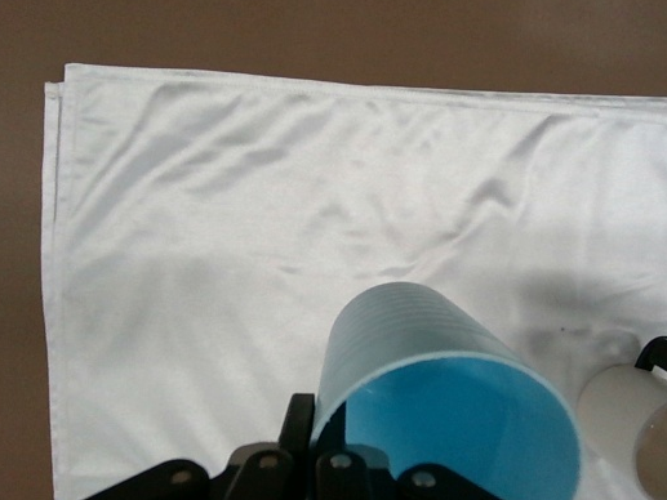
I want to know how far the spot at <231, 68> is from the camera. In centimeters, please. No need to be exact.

40

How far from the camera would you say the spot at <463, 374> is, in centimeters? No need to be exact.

21

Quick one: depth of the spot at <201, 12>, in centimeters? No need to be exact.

40

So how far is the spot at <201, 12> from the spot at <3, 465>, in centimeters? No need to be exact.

41

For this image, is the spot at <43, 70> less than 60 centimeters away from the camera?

yes

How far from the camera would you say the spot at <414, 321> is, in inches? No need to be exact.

6

